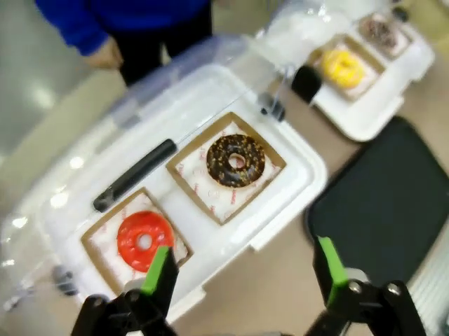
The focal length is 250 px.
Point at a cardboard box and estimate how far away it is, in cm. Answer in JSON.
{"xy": [229, 118], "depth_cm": 41.7}
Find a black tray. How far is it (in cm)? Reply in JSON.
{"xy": [382, 211], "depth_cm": 40.2}
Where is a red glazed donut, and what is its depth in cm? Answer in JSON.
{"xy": [144, 224], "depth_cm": 35.7}
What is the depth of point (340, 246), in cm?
38.7
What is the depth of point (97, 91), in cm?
142.3
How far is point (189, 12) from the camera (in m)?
0.549
